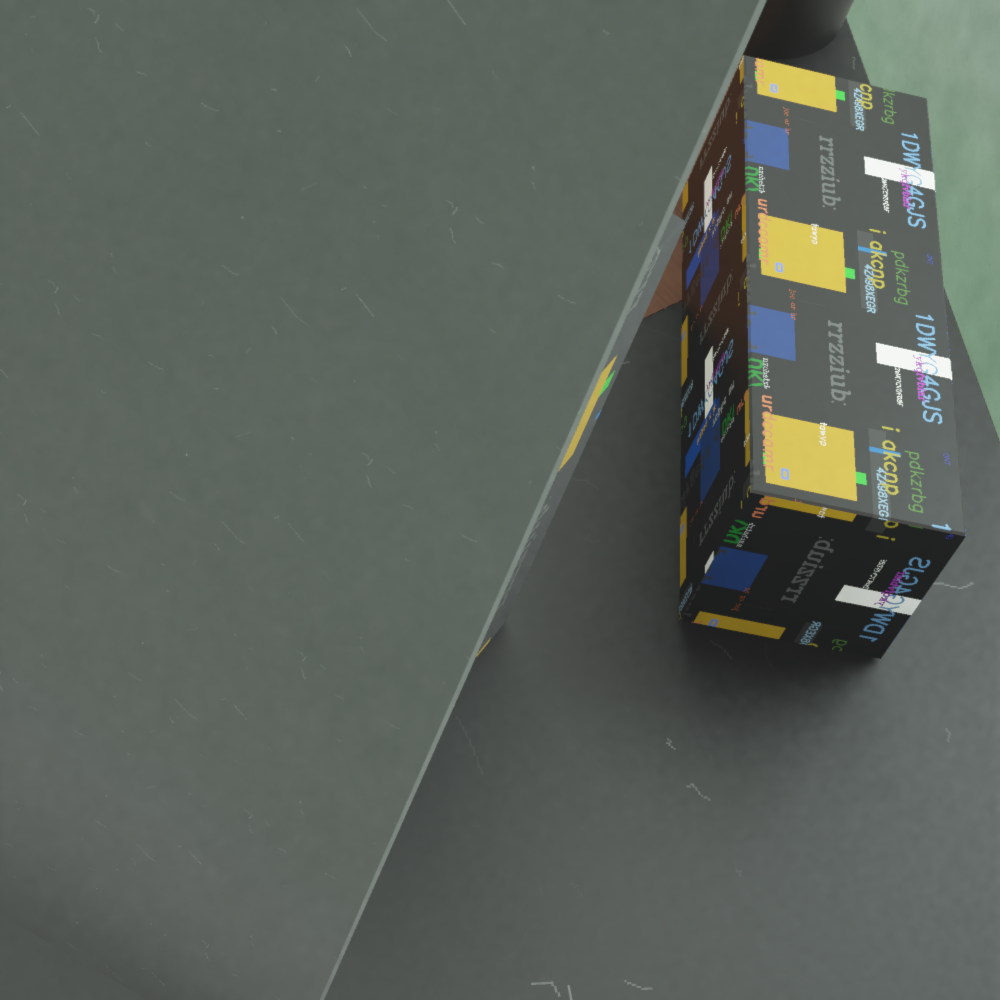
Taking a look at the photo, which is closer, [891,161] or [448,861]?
[448,861]

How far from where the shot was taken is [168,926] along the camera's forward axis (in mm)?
540

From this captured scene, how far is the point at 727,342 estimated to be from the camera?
0.784 m

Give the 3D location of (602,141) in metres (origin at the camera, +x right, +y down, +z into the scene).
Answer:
(0.014, -0.050, 0.325)

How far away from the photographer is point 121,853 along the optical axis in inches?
20.71

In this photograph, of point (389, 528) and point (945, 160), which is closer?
point (389, 528)

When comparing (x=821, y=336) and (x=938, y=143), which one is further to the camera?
(x=938, y=143)

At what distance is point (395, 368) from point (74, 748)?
6.56 inches

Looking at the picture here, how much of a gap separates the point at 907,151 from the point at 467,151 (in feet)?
1.725

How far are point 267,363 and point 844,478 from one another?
37.4 centimetres

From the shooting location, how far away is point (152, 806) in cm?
50.6

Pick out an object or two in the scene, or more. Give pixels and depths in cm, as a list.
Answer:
- box (814, 365): 75.8 cm

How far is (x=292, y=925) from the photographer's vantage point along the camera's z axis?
1.687ft

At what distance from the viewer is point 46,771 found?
0.516 meters

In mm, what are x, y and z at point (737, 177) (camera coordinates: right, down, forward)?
(84, -114, 817)

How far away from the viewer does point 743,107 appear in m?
0.829

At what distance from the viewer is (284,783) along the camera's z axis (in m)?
0.476

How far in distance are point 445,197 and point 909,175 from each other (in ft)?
1.677
